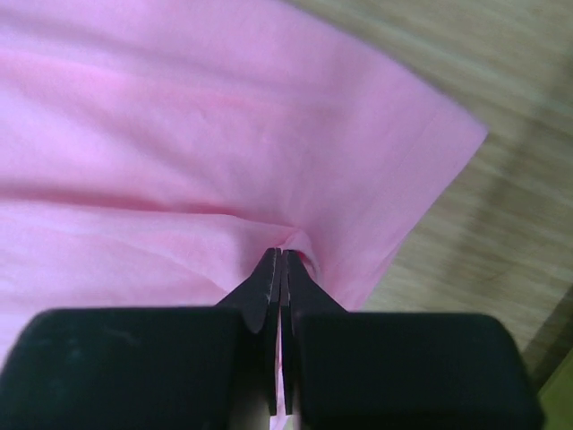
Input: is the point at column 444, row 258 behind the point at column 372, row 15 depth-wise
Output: yes
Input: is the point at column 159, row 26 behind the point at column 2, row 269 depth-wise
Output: no
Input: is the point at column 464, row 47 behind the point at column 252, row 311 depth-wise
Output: yes
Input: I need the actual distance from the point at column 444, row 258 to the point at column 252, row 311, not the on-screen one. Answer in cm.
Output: Straight-line distance, the point at column 444, row 258 to the point at column 252, row 311: 12.6 cm.
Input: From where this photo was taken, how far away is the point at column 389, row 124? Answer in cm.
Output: From the viewpoint of this photo, the point at column 389, row 124 is 15.6 cm away.
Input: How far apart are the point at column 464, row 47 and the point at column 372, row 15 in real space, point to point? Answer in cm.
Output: The straight-line distance between the point at column 464, row 47 and the point at column 372, row 15 is 4.1 cm.
